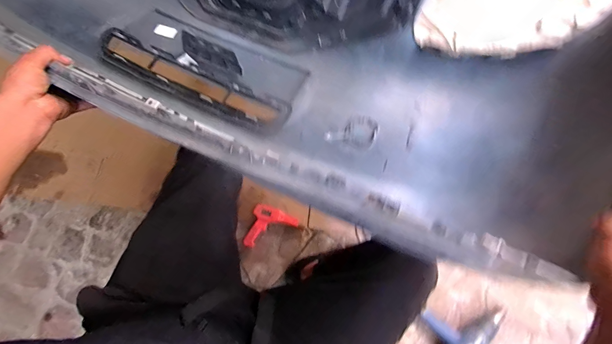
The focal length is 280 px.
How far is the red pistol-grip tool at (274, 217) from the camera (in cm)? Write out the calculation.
Edge pixels: (253, 211), (298, 226)
Physical size parallel to the image plane ~ 17.1 cm
Size in the image = sqrt((298 - 253)**2 + (226 - 211)**2) = 47 px
Depth = focal length * physical size / size in the image = 280 * 17.1 / 47 = 101.9 cm
